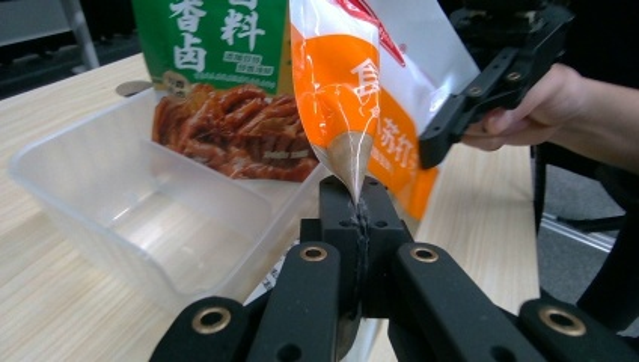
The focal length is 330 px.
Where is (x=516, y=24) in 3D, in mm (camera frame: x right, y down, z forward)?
(122, -96, 199)

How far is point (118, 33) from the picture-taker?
5.893ft

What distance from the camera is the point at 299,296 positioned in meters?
0.06

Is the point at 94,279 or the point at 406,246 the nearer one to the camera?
the point at 406,246

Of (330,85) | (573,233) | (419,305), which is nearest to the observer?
(419,305)

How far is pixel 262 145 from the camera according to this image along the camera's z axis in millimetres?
299

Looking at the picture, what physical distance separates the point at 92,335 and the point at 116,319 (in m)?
0.01

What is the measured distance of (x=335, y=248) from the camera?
79mm

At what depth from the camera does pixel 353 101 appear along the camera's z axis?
0.342 ft

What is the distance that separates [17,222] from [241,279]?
0.19 m

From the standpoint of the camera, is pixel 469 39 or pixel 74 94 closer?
pixel 469 39

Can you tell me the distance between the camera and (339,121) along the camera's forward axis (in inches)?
4.01

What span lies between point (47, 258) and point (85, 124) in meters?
0.11

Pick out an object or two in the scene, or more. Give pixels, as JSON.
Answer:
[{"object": "clear tub", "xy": [136, 204]}]

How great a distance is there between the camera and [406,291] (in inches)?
2.63

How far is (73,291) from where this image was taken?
0.23 m

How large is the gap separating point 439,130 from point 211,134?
7.57 inches

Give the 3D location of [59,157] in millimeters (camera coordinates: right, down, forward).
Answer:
(-175, -15, 219)
